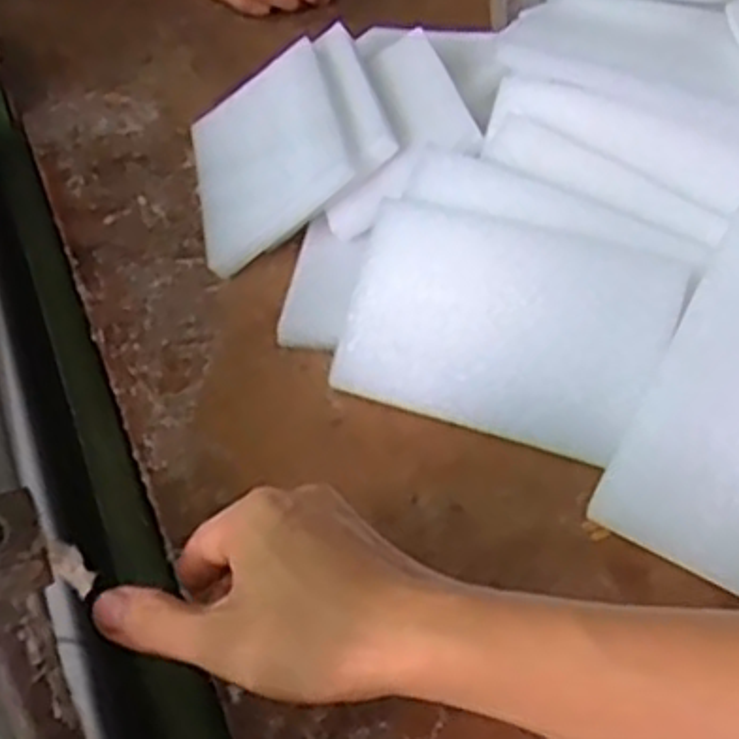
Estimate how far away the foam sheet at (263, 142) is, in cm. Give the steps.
Opposite edges: (306, 37), (219, 276)
Real size: about 16.9 cm
Apparent size = sqrt((306 - 219)^2 + (276 - 37)^2) = 254 px
Focal length: about 1050 px
Distance = focal length * real size / apparent size = 1050 * 16.9 / 254 = 69.9 cm
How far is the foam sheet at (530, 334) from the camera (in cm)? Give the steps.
Opposite edges: (357, 281), (655, 369)
Real size: about 16.4 cm
Apparent size = sqrt((655 - 357)^2 + (369 - 281)^2) = 311 px
Distance = focal length * real size / apparent size = 1050 * 16.4 / 311 = 55.4 cm
